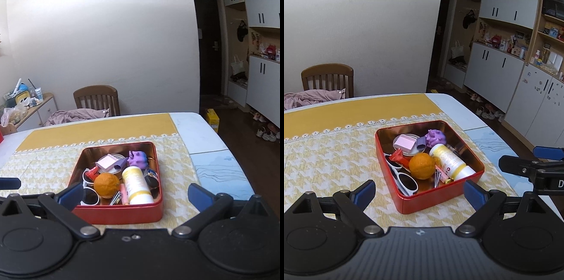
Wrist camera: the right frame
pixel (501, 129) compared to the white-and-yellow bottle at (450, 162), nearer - The white-and-yellow bottle at (450, 162).
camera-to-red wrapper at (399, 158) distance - 33 centimeters.
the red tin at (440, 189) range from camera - 26 centimeters.
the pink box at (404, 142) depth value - 37 centimeters.
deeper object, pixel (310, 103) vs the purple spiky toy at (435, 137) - Pixel (310, 103).
